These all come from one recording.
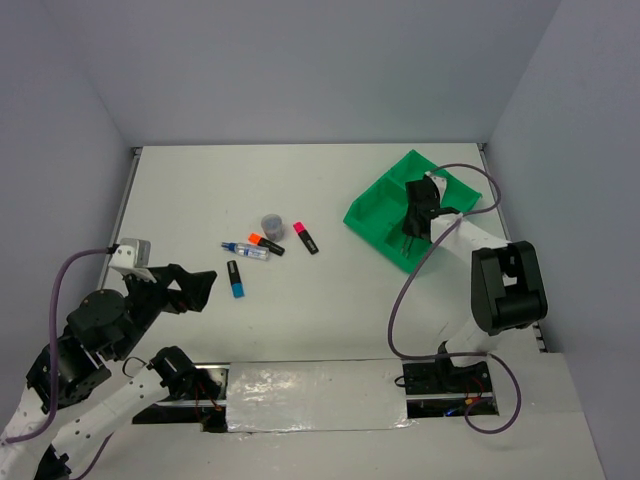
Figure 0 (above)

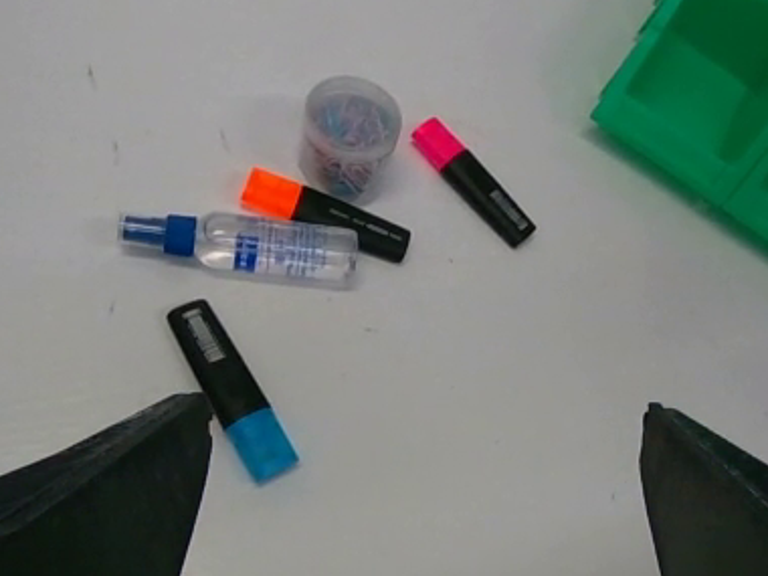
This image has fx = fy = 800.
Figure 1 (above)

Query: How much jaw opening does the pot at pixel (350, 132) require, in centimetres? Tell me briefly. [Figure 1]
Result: Close to 5.5 centimetres.
